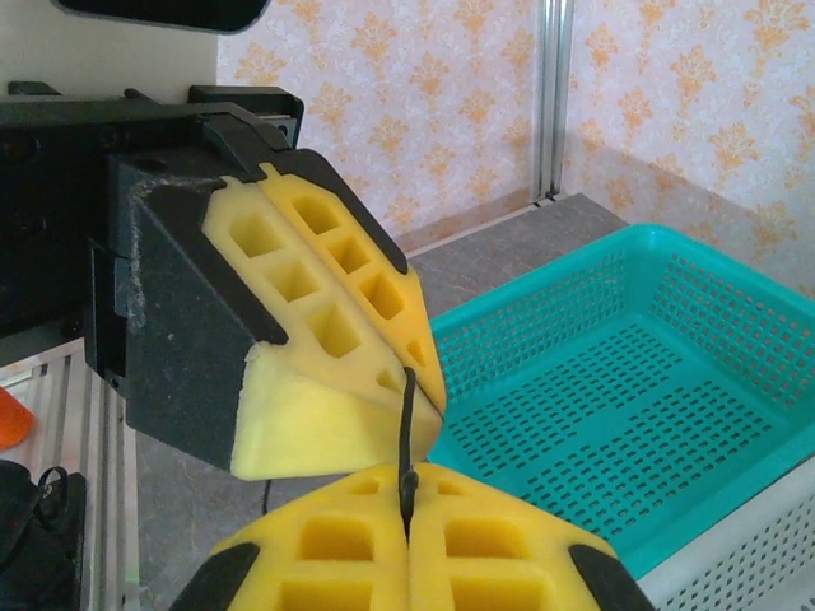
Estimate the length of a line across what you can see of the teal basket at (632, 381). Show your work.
Physical span ≈ 26.9 cm
Edge pixels: (477, 299), (783, 473)
Span in pixels = sqrt((783 - 477)^2 + (473 - 299)^2) = 352 px
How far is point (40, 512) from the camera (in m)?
0.448
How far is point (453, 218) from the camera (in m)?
0.825
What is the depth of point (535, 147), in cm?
79.8
